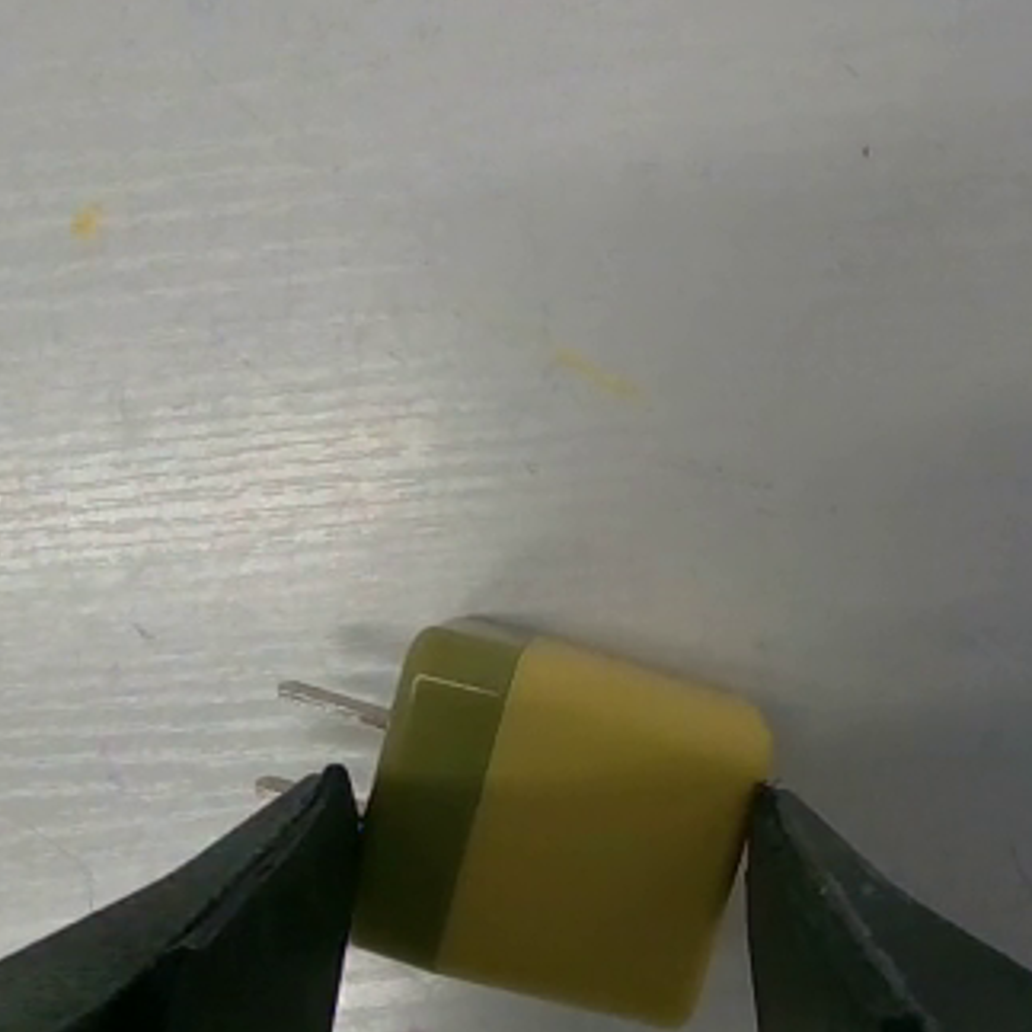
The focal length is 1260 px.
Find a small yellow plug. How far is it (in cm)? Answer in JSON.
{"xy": [560, 790], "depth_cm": 14.5}
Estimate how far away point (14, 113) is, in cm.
16.8
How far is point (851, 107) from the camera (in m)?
0.163
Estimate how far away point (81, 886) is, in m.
0.178
